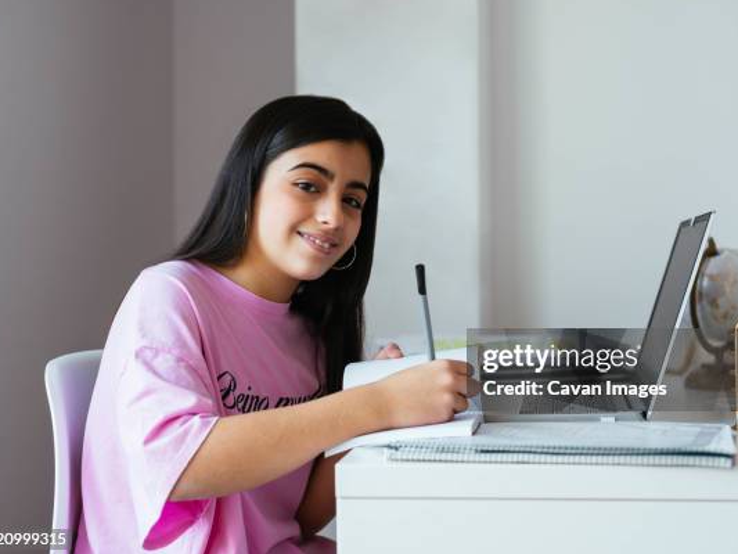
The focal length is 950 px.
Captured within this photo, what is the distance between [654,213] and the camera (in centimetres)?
209

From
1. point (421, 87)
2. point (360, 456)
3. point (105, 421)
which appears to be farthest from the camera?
point (421, 87)

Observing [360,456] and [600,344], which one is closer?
[360,456]

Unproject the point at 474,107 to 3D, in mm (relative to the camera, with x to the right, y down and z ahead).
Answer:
(231, -372, 2077)

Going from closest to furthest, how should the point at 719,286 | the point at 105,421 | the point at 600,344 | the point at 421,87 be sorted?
the point at 105,421 < the point at 719,286 < the point at 600,344 < the point at 421,87

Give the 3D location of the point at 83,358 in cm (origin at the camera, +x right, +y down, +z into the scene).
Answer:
(-36, 10, 119)

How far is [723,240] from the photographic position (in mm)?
2049

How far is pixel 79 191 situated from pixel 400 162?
696 mm

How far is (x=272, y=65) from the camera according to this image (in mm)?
2468

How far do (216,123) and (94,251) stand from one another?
547 millimetres

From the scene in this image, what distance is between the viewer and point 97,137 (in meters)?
2.14

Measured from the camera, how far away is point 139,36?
235 centimetres

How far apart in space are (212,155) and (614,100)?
3.40ft

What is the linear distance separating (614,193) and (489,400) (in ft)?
3.62

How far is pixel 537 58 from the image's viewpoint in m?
2.15

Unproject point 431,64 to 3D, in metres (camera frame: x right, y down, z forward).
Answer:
(0.14, -0.47, 2.08)

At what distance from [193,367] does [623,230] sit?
52.7 inches

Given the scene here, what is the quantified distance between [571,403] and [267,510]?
15.8 inches

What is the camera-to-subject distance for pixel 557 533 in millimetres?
793

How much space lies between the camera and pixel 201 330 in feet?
3.59

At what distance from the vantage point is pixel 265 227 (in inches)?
48.0

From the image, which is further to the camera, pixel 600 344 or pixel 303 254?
pixel 600 344

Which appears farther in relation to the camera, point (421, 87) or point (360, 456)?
point (421, 87)
